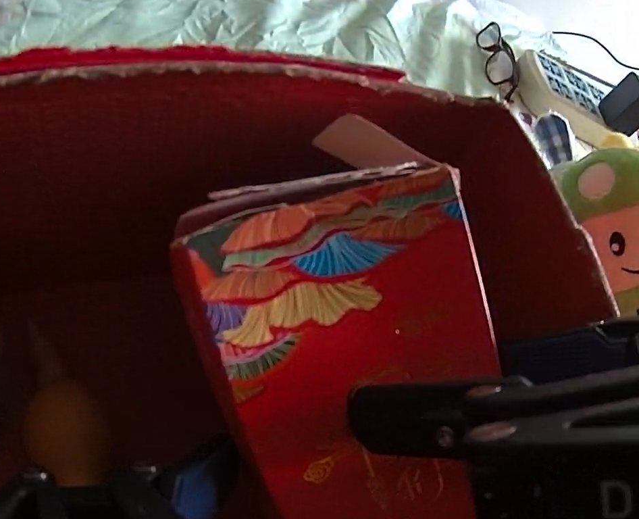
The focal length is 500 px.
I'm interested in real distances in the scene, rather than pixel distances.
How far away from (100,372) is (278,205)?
0.430 feet

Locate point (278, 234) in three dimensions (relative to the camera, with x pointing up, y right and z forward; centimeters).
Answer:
(0.7, -1.1, 13.2)

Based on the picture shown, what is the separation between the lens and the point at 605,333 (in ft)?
0.434

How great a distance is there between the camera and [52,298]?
21.5 cm

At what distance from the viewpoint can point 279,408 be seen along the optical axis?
0.127 metres

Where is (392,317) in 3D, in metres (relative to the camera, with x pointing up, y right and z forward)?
(-0.016, 0.020, 0.138)

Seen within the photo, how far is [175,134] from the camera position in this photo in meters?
0.160

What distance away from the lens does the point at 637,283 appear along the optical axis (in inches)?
9.67

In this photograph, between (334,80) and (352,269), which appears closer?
(352,269)

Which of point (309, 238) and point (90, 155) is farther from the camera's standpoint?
point (90, 155)

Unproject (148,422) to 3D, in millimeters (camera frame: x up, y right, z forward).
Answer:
(-69, -76, 204)

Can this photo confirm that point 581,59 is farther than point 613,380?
Yes

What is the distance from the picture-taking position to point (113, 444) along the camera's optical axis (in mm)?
193

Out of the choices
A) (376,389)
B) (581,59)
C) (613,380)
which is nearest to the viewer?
(613,380)

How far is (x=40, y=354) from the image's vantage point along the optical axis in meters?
0.186

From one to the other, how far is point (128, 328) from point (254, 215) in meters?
0.125

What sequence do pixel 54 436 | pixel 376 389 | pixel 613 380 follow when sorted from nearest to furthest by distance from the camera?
pixel 613 380 → pixel 376 389 → pixel 54 436

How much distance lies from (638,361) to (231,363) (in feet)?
0.383

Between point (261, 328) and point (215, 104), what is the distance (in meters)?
0.075

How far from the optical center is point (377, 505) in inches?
5.17

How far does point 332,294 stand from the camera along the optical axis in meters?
0.134

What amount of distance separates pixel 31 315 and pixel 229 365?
0.458 feet

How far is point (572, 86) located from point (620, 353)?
0.473 metres
